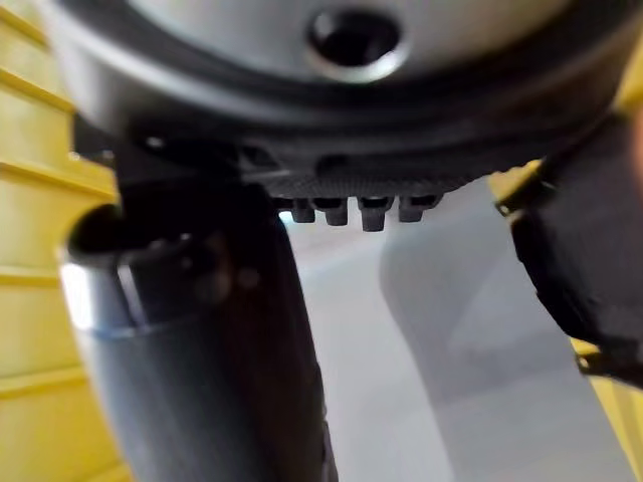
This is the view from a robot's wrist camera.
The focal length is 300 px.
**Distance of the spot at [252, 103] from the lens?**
approx. 0.055 m

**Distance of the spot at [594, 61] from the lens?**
approx. 0.042 m

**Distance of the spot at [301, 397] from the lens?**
approx. 0.062 m

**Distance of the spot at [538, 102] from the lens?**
approx. 0.045 m

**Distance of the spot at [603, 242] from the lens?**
approx. 0.200 m

